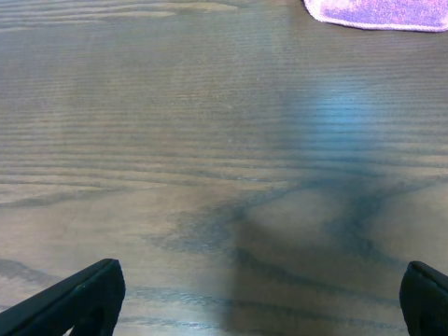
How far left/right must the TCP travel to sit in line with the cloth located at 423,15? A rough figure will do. right by 14 centimeters
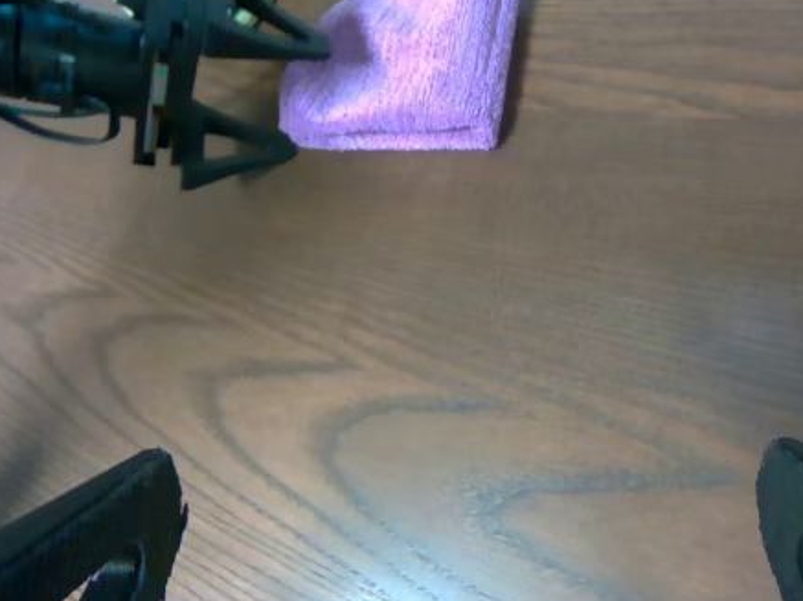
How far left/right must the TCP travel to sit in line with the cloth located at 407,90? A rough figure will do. left by 3 centimeters
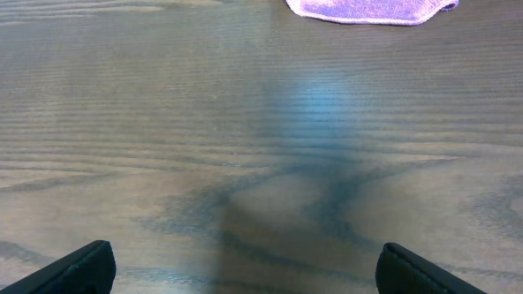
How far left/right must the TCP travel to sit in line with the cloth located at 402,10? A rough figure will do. right by 14 centimeters
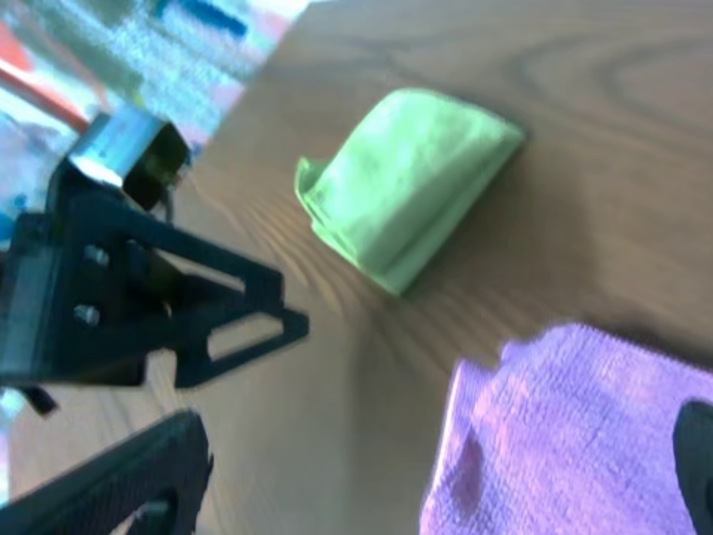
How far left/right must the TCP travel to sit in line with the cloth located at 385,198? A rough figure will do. left by 3 centimeters
